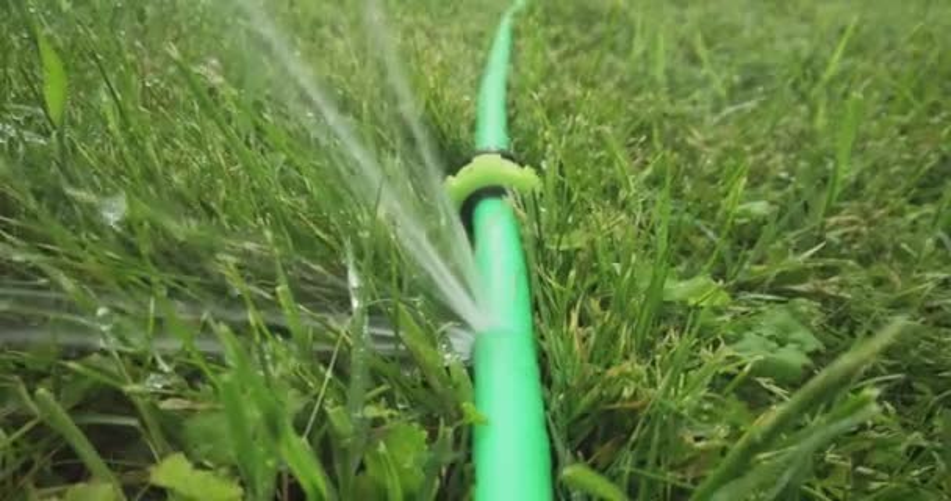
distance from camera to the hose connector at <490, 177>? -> 697 millimetres
